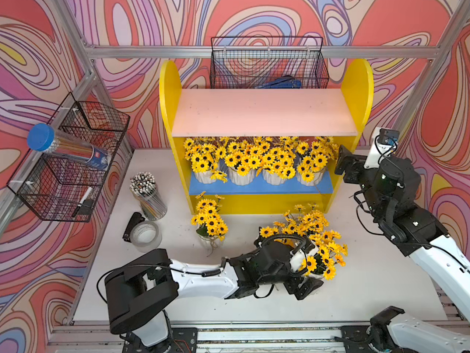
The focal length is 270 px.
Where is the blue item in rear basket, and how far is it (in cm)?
(289, 82), 89.6 cm
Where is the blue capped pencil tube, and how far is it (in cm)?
(44, 138), 62.5 cm
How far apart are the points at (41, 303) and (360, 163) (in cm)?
90.4
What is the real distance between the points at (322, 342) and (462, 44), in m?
0.990
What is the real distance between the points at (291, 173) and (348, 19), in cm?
53.2
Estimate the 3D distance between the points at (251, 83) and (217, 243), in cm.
60.2
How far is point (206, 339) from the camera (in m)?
0.762
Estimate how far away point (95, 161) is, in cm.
75.5
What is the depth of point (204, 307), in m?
0.935
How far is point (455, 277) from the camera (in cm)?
43.3
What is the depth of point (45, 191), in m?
0.705
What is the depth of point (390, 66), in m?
0.976
